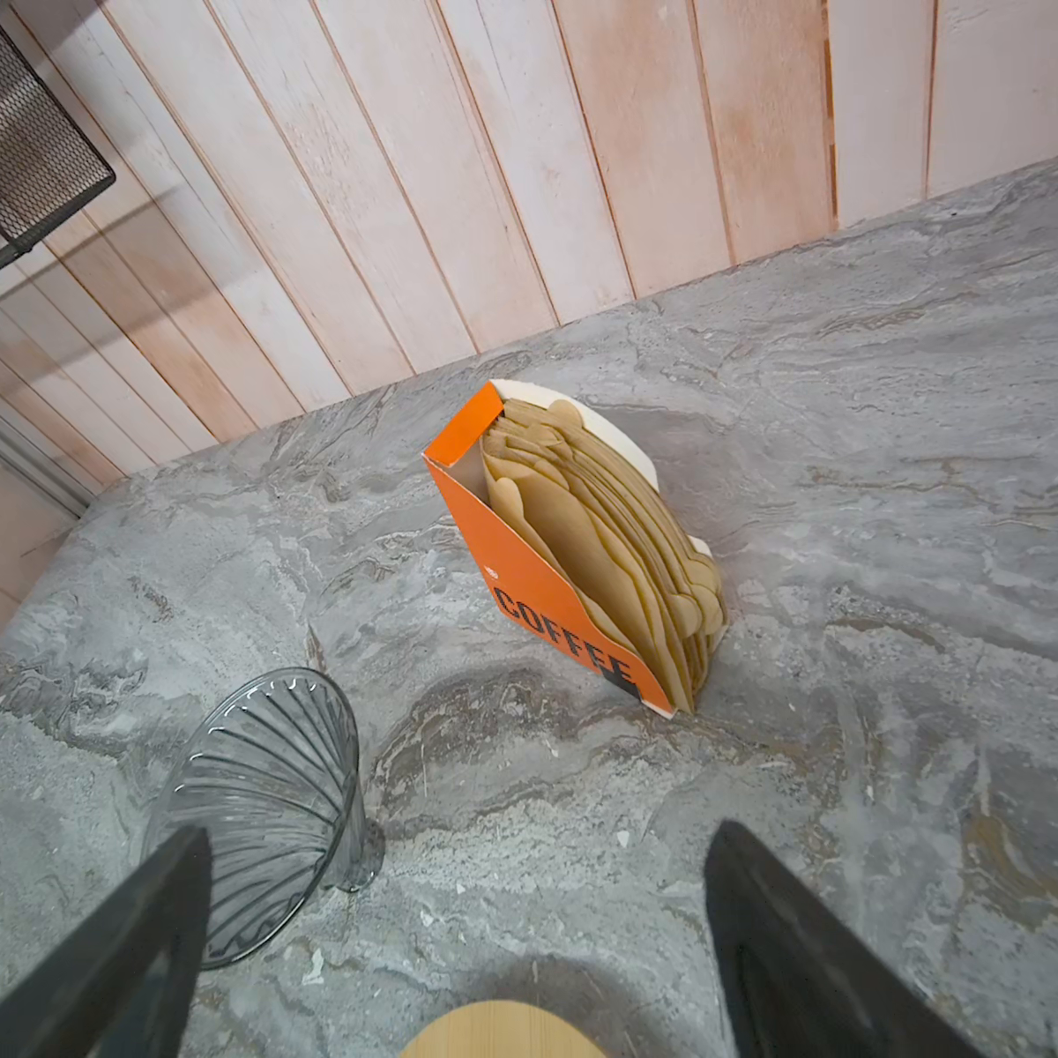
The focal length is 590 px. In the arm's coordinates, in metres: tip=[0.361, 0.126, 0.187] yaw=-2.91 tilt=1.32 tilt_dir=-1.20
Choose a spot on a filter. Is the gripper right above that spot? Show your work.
Filter: pixel (604, 549)
Spot straight below the gripper: (694, 1027)
Gap right in the image ≈ 0.020 m (measured parallel to the ground, though from here the point appears left of the landing spot)
Gap up in the image ≈ 0.141 m
Image right, in the arm's axes = (cos(yaw), sin(yaw)) = (cos(-2.91), sin(-2.91)) = (-0.973, -0.230)
Image up, in the arm's axes = (-sin(yaw), cos(yaw)) = (0.230, -0.973)
Move = gap right · image right + gap up · image up = 0.020 · (-0.973, -0.230) + 0.141 · (0.230, -0.973) = (0.013, -0.142) m
Goal = tip + move = (0.361, 0.126) + (0.013, -0.142) = (0.374, -0.016) m
Distance to move = √(0.013² + (-0.142)²) = 0.143 m
Lined up (within 0.02 m)? 0.143 ≥ 0.02, so no
